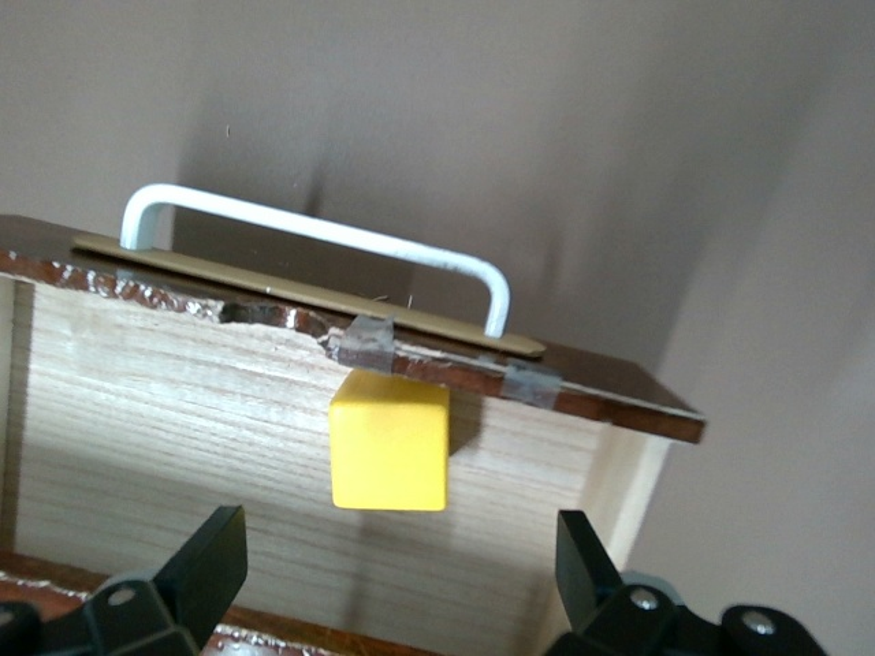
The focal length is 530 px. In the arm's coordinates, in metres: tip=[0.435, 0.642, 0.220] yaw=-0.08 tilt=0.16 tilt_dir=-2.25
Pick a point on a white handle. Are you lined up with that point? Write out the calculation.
White handle: at (144, 205)
Spot straight below the gripper: (425, 440)
Error right in the picture ≈ -0.118 m
Error up in the picture ≈ 0.096 m
Picture right, in the arm's axes = (cos(yaw), sin(yaw)) = (cos(-0.08), sin(-0.08)) = (0.997, -0.080)
Picture up, in the arm's axes = (-sin(yaw), cos(yaw)) = (0.080, 0.997)
Move = error right · picture right + error up · picture up = -0.118 · (0.997, -0.080) + 0.096 · (0.080, 0.997) = (-0.110, 0.105) m
Target = tip + move = (0.435, 0.642) + (-0.110, 0.105) = (0.325, 0.747) m
Length of the move = √((-0.110)² + 0.105²) = 0.152 m
Lined up (within 0.02 m)? 0.152 ≥ 0.02, so no
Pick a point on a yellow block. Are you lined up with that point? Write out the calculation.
Yellow block: at (387, 420)
Spot straight below the gripper: (425, 440)
Error right in the picture ≈ -0.016 m
Error up in the picture ≈ 0.009 m
Picture right, in the arm's axes = (cos(yaw), sin(yaw)) = (cos(-0.08), sin(-0.08)) = (0.997, -0.080)
Picture up, in the arm's axes = (-sin(yaw), cos(yaw)) = (0.080, 0.997)
Move = error right · picture right + error up · picture up = -0.016 · (0.997, -0.080) + 0.009 · (0.080, 0.997) = (-0.015, 0.010) m
Target = tip + move = (0.435, 0.642) + (-0.015, 0.010) = (0.420, 0.652) m
Length of the move = √((-0.015)² + 0.010²) = 0.018 m
Lined up (within 0.02 m)? 0.018 < 0.02, so yes
